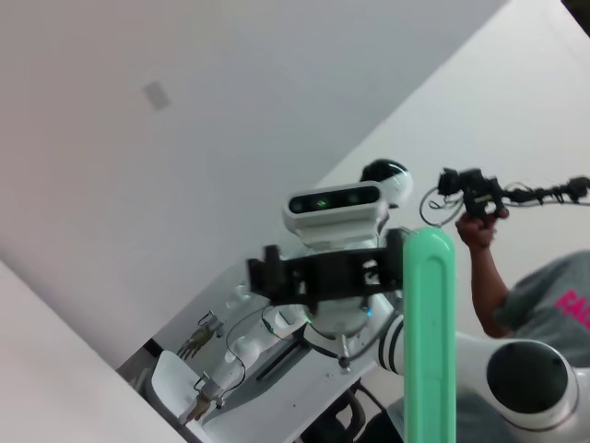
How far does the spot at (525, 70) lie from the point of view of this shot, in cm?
Approximately 248 cm
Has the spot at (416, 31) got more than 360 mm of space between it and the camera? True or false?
True
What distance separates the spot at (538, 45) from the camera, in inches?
Approximately 97 in
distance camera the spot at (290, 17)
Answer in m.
Approximately 0.65 m
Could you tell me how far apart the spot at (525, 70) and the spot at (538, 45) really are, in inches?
Approximately 5 in
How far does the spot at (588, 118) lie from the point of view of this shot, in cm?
Approximately 252 cm
